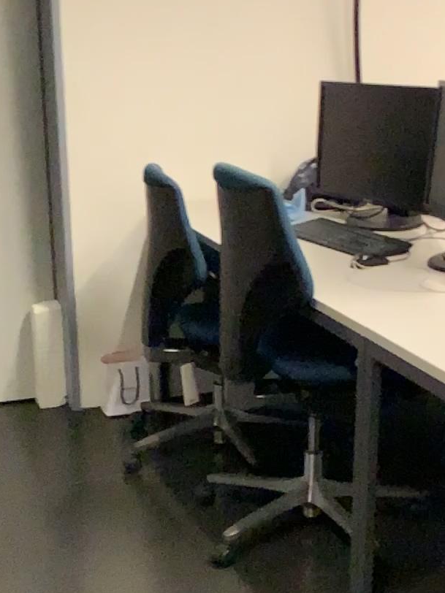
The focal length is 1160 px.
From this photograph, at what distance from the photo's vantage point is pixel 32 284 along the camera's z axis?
165 inches

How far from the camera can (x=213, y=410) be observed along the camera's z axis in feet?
10.3

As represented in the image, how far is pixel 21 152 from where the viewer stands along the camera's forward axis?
4.11 m

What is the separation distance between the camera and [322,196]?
12.6ft

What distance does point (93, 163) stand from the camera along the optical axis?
4.02m

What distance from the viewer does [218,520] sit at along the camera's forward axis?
3.27m
